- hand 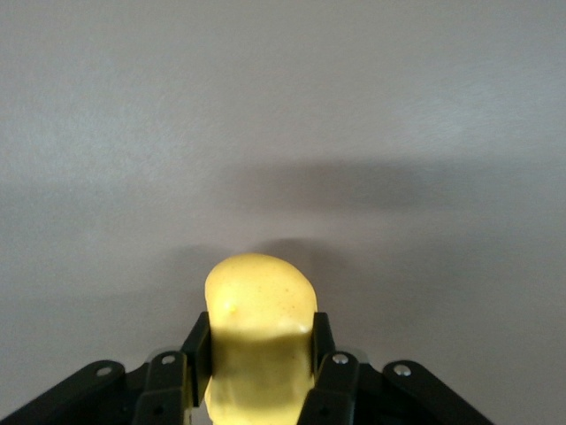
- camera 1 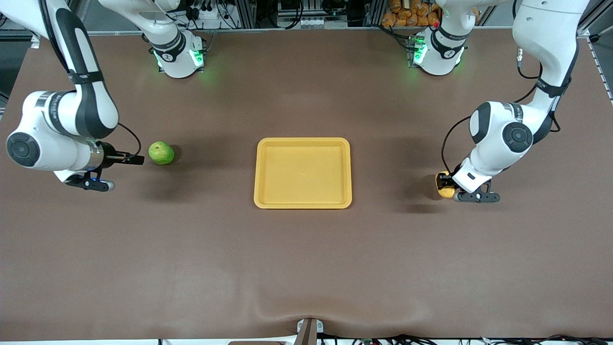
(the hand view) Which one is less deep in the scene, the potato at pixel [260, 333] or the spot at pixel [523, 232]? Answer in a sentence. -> The closer one is the potato at pixel [260, 333].
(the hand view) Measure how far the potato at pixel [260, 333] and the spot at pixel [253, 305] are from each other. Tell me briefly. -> Around 11 millimetres, point to point.
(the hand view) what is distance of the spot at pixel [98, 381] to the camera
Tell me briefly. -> Approximately 103 millimetres.
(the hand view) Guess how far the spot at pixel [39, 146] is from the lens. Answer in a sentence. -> The depth is 186 millimetres.
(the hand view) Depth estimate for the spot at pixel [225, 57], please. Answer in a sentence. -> The spot at pixel [225, 57] sits about 183 millimetres away.
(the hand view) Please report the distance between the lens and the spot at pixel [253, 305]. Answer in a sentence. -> The camera is 136 millimetres from the spot at pixel [253, 305].
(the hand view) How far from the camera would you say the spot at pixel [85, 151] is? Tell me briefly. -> Close to 187 millimetres.
